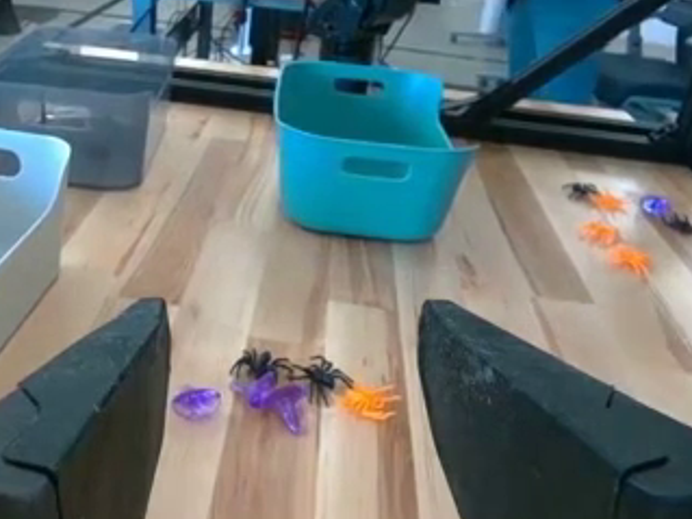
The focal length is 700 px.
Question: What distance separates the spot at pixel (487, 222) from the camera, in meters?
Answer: About 0.587m from the camera.

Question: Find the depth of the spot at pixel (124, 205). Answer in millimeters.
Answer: 513mm, roughly.

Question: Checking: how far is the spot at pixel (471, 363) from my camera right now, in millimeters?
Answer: Looks like 90mm.

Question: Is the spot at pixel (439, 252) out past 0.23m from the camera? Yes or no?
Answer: yes

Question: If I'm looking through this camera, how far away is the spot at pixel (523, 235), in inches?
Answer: Maybe 22.5in.

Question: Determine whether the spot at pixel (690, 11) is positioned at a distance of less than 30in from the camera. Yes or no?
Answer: yes

